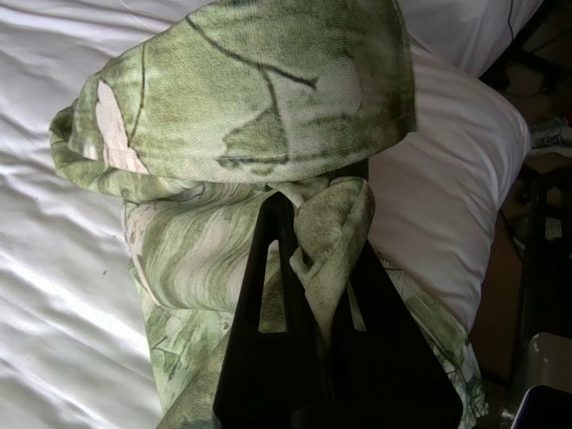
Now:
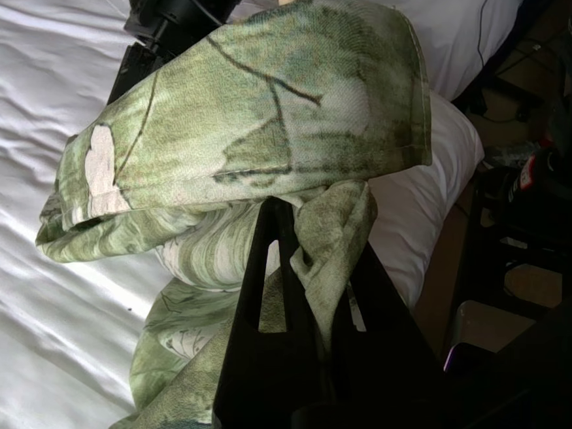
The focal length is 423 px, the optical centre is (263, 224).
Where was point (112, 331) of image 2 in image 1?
[141, 394]
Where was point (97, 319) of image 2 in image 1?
[123, 380]
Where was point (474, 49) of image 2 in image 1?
[505, 21]
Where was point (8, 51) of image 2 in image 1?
out of view
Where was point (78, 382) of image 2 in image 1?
out of view
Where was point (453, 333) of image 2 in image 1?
[525, 370]
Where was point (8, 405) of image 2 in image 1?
out of view
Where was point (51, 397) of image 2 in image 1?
out of view
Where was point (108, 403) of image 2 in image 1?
out of view
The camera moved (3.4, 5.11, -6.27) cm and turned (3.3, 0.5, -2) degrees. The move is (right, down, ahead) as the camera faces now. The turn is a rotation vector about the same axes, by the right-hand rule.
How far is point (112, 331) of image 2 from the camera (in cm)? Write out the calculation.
Same point in image 1: (141, 394)
Lens distortion: small
Corrected for the turn = (141, 394) rotated by (-3.3, -0.5, 2) degrees = (127, 419)
Shift in y = 419 − 331 = 88 px
Pixels from centre = 419 − 224 = 195 px
Depth = (focal length × move down − pixels from centre × move ahead) ÷ shift = (423 × 5.11 − 195 × (-6.27)) ÷ 88 = (2161.53 − (-1222.65)) ÷ 88 = 3384.18 ÷ 88 = 38.5 cm
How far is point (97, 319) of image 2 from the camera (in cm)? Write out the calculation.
Same point in image 1: (123, 380)
Lens distortion: small
Corrected for the turn = (123, 380) rotated by (-3.3, -0.5, 2) degrees = (110, 404)
Shift in y = 404 − 319 = 85 px
Pixels from centre = 404 − 224 = 180 px
Depth = (focal length × move down − pixels from centre × move ahead) ÷ shift = (423 × 5.11 − 180 × (-6.27)) ÷ 85 = (2161.53 − (-1128.6)) ÷ 85 = 3290.13 ÷ 85 = 38.7 cm
